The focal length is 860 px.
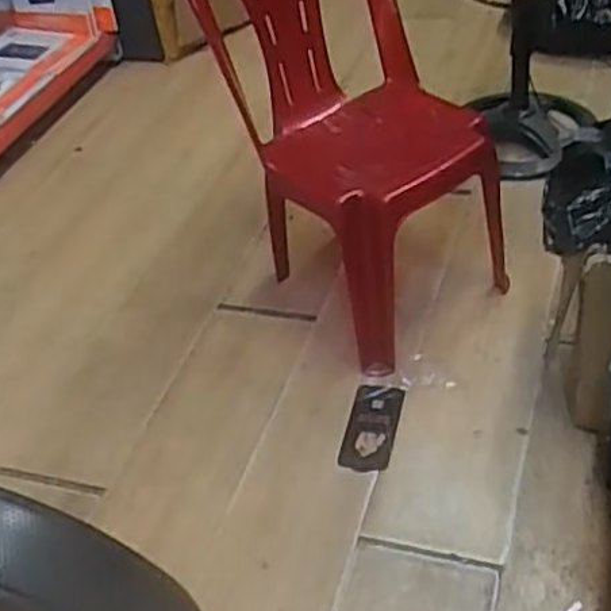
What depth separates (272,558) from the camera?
1132mm

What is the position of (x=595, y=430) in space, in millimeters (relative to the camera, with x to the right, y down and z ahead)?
(392, 169, 1161)

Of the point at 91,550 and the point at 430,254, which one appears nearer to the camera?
the point at 91,550

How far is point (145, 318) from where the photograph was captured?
4.878 feet

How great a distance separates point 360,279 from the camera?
1302 millimetres

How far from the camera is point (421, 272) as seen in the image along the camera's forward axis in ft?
4.929

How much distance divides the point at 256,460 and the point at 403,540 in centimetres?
25.3

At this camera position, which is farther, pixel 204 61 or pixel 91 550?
pixel 204 61

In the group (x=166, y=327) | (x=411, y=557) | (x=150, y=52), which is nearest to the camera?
(x=411, y=557)

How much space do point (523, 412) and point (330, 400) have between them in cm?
28.1

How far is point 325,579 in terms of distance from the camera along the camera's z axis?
3.564ft

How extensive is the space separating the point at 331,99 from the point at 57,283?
23.55 inches

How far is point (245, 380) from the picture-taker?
1349 mm

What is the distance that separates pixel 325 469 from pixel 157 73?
1.225 meters

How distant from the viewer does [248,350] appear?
4.549ft

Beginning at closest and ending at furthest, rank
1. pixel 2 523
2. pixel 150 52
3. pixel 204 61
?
1. pixel 2 523
2. pixel 204 61
3. pixel 150 52

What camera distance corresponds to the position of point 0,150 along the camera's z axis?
186.3cm

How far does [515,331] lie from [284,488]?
0.432 metres

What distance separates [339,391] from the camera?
130.4 centimetres

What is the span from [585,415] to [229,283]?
0.690 metres

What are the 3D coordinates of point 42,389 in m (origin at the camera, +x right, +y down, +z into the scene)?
(-0.431, 0.138, 1.439)

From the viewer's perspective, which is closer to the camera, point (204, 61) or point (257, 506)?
point (257, 506)

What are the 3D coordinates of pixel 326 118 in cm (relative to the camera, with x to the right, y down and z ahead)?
(3.3, -29.2, 133.2)
